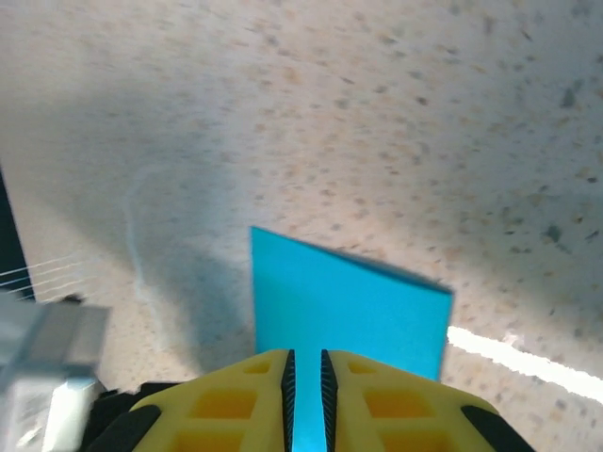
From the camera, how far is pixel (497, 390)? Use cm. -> 11 cm
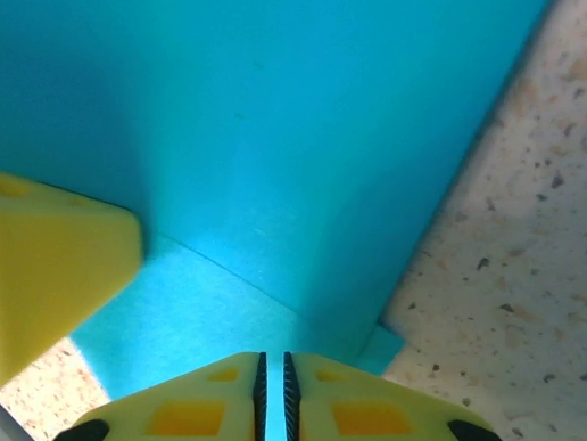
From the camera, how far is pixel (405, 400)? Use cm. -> 7 cm
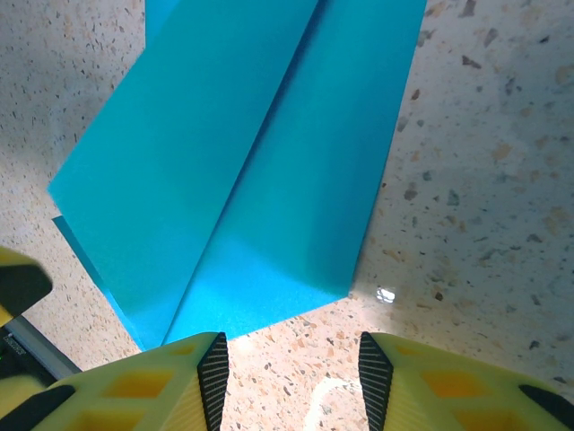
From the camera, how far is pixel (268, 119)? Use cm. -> 10 cm
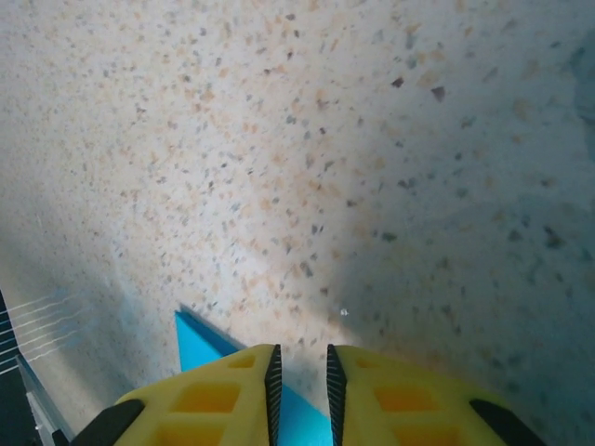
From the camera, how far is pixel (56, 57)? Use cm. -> 18 cm
